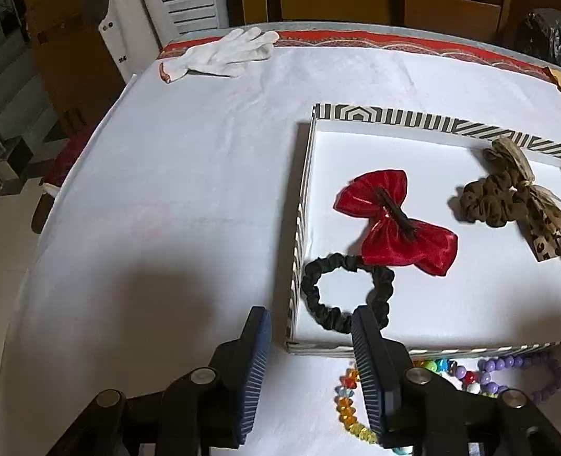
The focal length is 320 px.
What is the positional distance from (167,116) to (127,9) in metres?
0.661

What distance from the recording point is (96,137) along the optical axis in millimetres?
363

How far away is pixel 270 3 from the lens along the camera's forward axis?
864mm

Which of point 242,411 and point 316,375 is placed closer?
point 242,411

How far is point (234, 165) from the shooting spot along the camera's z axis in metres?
0.304

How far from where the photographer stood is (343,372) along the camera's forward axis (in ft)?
0.634

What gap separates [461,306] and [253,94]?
0.325 metres

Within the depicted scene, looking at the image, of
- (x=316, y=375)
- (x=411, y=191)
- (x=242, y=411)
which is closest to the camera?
(x=242, y=411)

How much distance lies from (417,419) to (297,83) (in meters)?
0.394

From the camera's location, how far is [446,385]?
0.220 ft

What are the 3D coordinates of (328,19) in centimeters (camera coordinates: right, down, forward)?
(13.3, -64.9, 83.6)

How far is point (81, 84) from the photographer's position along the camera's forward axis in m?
0.829

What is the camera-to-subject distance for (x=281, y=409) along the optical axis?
0.601ft

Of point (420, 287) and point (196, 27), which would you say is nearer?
point (420, 287)

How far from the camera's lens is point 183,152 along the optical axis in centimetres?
32.2

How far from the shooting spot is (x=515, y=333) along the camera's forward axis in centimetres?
18.9

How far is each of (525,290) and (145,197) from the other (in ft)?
1.162

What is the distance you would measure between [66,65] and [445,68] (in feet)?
3.444

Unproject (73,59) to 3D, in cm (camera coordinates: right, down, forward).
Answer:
(-67.1, -52.8, 76.0)

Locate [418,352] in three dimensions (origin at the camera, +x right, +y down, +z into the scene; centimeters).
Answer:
(7.8, 7.2, 16.4)

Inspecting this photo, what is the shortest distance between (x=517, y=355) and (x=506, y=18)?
41.16 inches

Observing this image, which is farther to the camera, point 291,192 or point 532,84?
point 532,84

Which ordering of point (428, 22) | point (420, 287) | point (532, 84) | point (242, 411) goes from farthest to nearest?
point (428, 22)
point (532, 84)
point (420, 287)
point (242, 411)
